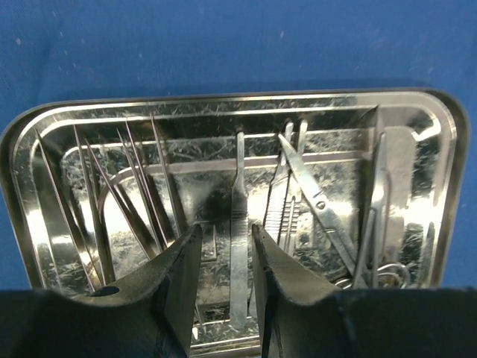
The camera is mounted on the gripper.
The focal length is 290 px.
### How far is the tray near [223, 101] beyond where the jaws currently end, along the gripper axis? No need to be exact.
45 millimetres

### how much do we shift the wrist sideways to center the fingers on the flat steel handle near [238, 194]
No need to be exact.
6 millimetres right

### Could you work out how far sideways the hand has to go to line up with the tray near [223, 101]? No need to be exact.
1 millimetre left

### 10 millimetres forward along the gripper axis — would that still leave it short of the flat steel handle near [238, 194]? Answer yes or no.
yes

